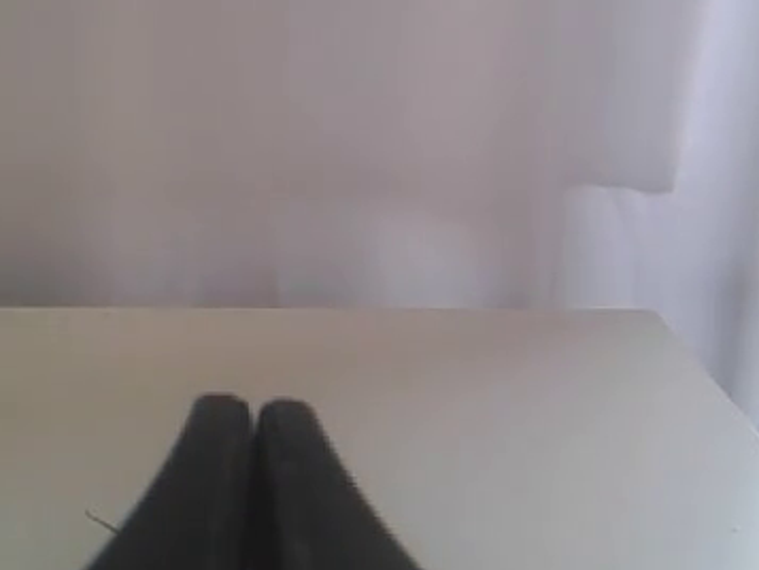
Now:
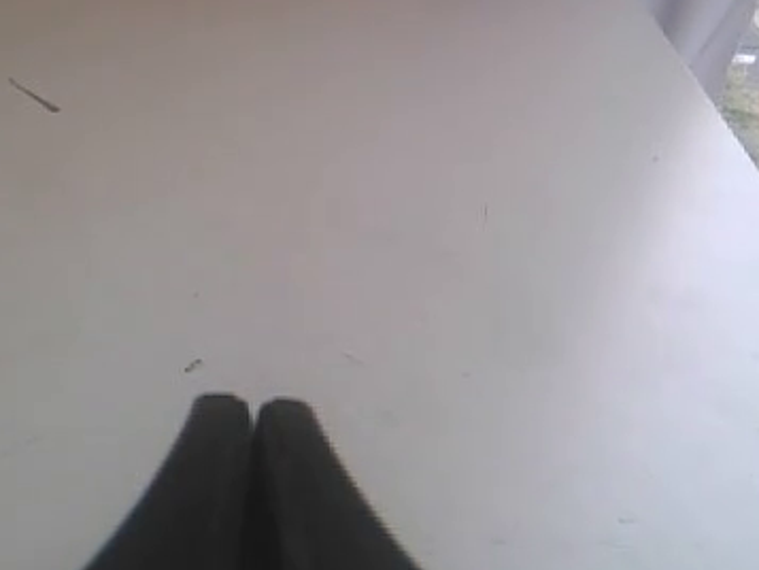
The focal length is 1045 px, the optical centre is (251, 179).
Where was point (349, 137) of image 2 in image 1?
[417, 539]
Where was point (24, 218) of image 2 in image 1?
out of view
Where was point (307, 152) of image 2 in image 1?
hidden
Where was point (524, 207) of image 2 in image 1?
out of view
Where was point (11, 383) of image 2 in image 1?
out of view
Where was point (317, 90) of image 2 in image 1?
[380, 489]
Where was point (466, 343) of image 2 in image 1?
out of view
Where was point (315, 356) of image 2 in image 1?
out of view
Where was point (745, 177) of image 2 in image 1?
out of view
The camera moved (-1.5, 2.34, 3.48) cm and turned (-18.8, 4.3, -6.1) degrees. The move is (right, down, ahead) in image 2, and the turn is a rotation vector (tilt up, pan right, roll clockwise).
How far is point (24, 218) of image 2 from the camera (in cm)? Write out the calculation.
Match in image 1: out of view, so can't triangulate
Depth ~ 39.4 cm
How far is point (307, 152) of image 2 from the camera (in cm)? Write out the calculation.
Match in image 1: hidden, so can't triangulate
Depth ~ 44.9 cm
